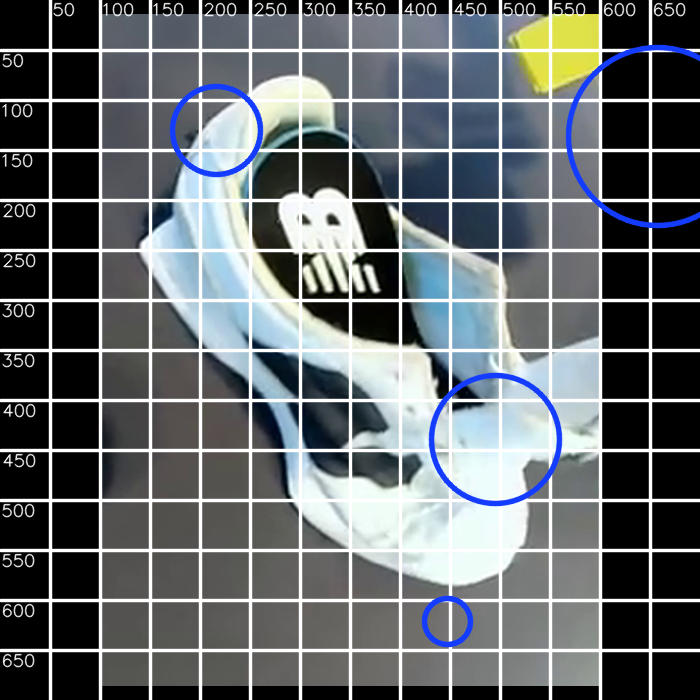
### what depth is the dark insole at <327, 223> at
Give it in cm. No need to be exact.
17 cm

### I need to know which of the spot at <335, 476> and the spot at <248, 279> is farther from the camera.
the spot at <335, 476>

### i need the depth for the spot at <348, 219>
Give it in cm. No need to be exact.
18 cm

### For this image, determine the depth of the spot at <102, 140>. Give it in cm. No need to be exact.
21 cm

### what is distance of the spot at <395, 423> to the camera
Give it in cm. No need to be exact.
17 cm

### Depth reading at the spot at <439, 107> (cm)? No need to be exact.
36 cm

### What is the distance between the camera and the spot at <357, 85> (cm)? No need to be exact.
32 cm

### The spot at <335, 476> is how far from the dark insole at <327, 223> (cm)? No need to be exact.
11 cm

